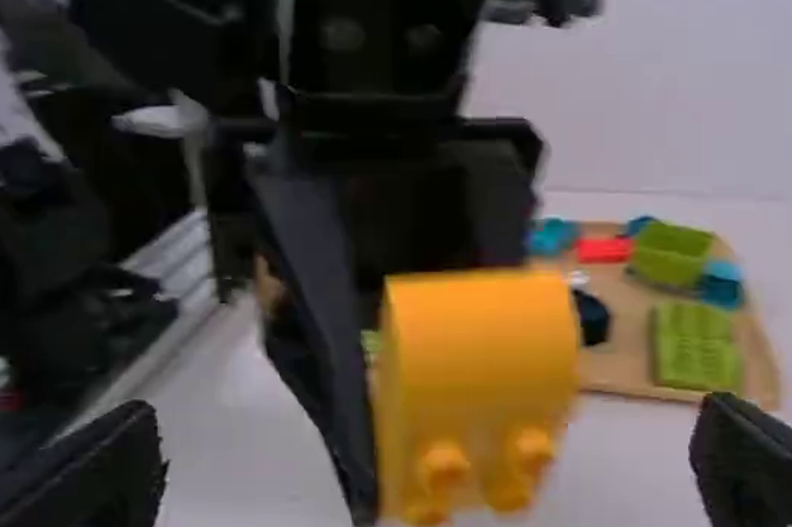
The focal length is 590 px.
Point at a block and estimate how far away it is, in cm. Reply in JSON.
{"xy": [480, 367], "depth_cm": 9.4}
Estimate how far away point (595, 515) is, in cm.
35.4
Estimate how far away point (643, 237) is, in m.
0.58
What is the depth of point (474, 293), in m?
0.10
